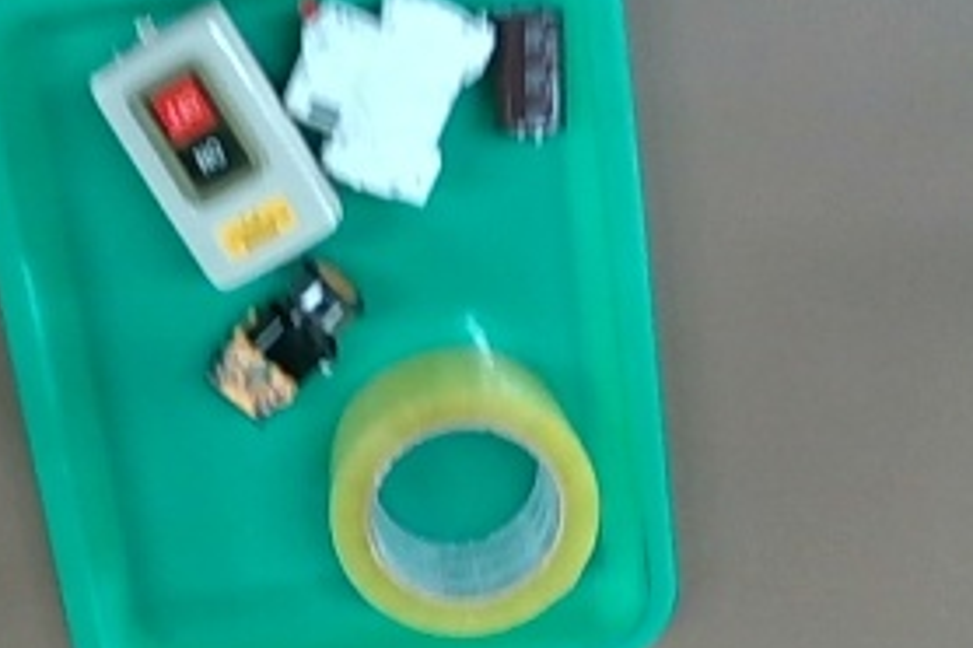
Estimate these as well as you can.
Operator: Hey, how wide's the tape at pixel (446,586) (centimetres)?
Robot: 10.9 cm
Operator: Estimate how far from the lens the tape at pixel (446,586) is. Give it in centimetres.
Robot: 57.6 cm
Operator: Along the viewing direction, how far away is the green tray at pixel (211,611) (centimetres)?
Robot: 61.8 cm
